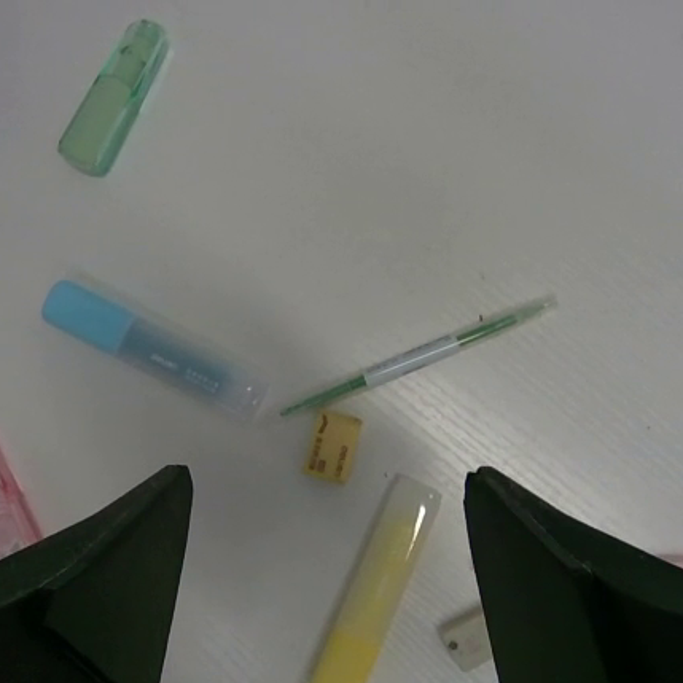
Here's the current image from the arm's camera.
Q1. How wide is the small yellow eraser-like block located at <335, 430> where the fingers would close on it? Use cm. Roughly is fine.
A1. 2

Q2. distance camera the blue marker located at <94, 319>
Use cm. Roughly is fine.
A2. 31

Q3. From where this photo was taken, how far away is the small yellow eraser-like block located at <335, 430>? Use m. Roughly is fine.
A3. 0.30

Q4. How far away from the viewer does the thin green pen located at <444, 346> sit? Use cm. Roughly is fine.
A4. 31

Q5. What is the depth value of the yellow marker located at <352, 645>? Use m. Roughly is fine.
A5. 0.29

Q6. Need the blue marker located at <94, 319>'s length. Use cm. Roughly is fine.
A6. 12

